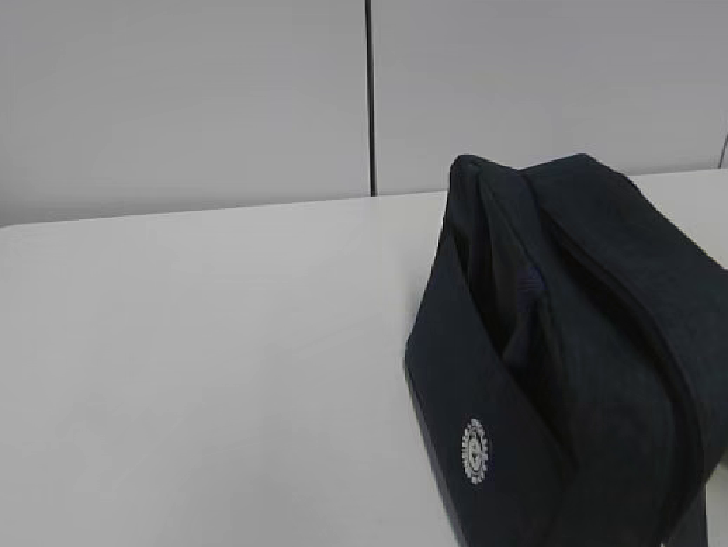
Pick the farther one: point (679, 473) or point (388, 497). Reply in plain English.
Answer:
Point (388, 497) is the more distant one.
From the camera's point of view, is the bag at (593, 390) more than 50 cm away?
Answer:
no
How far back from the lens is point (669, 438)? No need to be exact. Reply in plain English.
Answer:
24 cm, roughly.
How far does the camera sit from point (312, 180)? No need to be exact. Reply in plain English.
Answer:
Point (312, 180) sits about 55 cm away.
